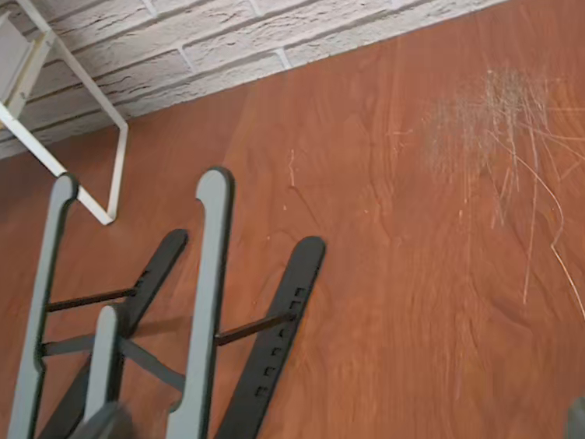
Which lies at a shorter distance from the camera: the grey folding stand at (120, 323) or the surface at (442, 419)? the surface at (442, 419)
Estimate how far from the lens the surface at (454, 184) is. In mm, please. 429 mm
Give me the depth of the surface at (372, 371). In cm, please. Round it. 37 cm
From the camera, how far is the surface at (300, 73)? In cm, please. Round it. 66 cm
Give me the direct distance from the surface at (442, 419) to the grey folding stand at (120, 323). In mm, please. 234 mm
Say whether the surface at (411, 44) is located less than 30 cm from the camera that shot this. no
